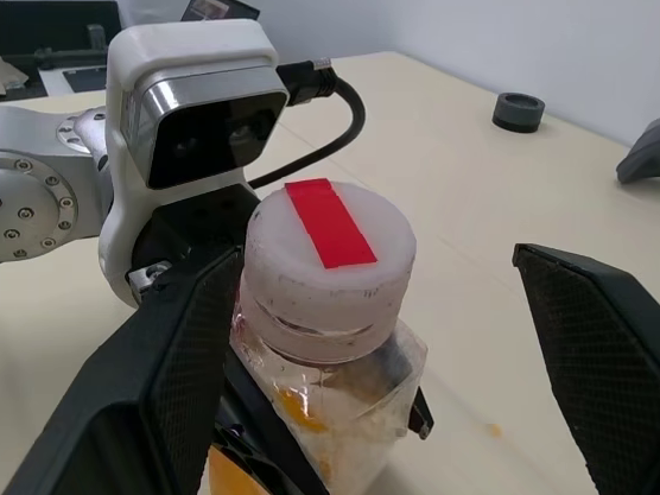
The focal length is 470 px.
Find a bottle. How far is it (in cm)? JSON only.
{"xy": [321, 338], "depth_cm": 10.3}
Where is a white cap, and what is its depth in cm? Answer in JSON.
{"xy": [340, 312], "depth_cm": 9.8}
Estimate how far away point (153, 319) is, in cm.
6.9
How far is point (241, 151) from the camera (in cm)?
14.4
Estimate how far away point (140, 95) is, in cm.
11.7
